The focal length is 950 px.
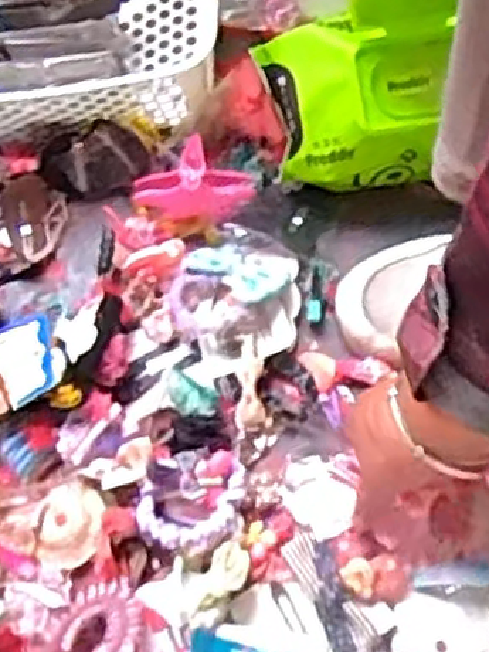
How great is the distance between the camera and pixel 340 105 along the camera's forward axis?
24.72 inches

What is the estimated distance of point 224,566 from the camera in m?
0.577

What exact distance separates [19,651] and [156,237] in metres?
0.272

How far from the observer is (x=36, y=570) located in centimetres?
60.4

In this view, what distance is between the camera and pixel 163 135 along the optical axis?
71.3cm

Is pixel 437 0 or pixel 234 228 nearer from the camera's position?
pixel 437 0

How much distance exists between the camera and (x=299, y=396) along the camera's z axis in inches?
25.12

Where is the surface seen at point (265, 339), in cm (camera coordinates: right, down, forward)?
(1.4, 0.7, 65.2)

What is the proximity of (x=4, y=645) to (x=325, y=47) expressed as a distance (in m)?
0.422

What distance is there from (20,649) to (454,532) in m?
0.263

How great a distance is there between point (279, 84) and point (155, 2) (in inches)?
7.08

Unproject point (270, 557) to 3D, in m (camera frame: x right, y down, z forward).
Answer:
(0.015, 0.135, 0.601)

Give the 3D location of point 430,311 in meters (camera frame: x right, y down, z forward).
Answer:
(0.081, -0.008, 0.419)

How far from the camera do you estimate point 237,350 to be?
64.6 centimetres

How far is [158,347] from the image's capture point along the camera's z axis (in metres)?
0.657

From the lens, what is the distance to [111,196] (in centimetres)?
72.1

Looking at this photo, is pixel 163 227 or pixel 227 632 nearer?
pixel 227 632

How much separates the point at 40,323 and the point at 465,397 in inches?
12.53

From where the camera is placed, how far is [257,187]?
26.57 inches

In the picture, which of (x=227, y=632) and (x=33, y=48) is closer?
(x=227, y=632)

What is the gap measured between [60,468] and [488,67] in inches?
14.43
